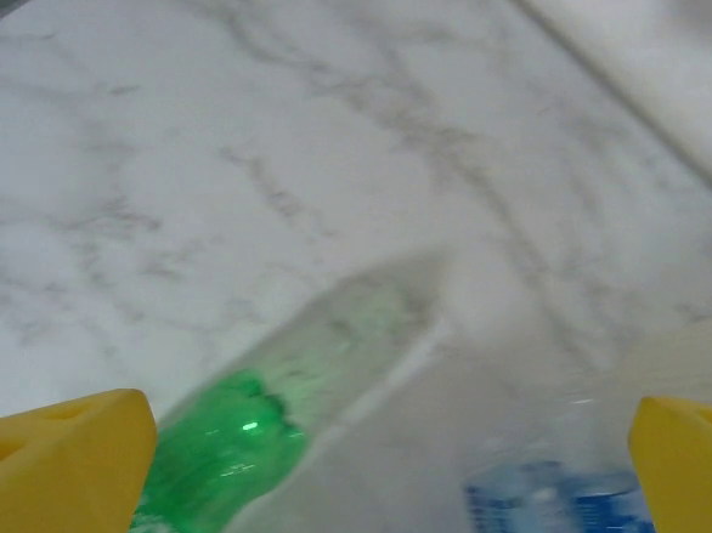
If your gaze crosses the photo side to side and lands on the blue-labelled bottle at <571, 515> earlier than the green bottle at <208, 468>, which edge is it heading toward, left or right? left
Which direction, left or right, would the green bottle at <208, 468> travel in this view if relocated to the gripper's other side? right
